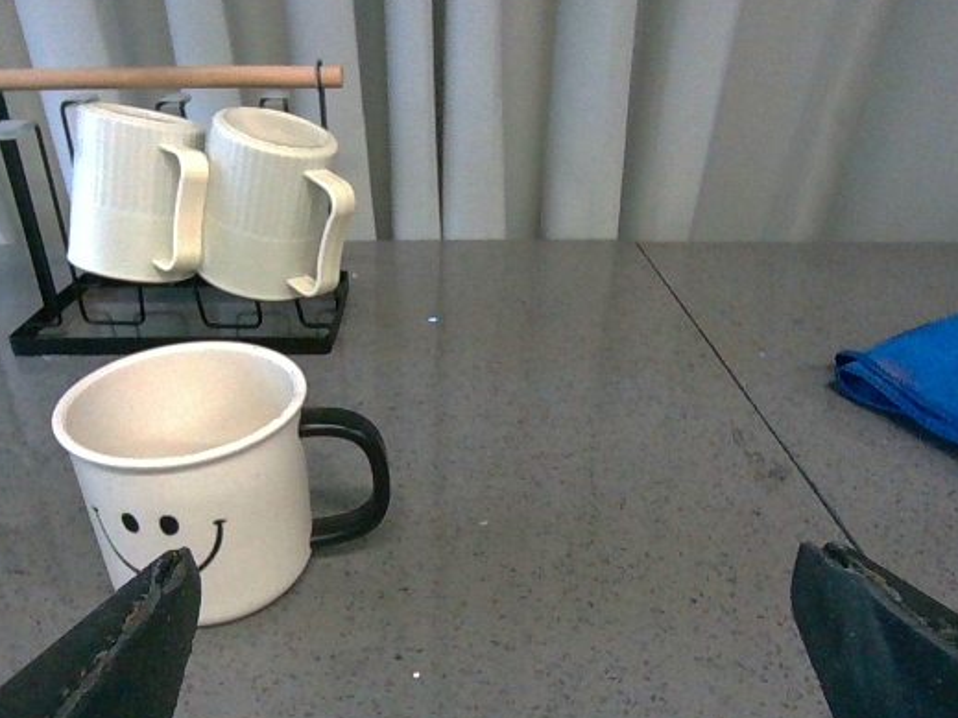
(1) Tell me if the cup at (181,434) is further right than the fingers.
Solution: no
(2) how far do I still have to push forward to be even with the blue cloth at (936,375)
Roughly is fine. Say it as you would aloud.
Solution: three hundred millimetres
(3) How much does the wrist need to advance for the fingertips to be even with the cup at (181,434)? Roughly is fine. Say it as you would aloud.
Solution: two hundred one millimetres
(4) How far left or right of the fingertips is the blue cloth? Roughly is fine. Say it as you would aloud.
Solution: right by two hundred ninety-six millimetres
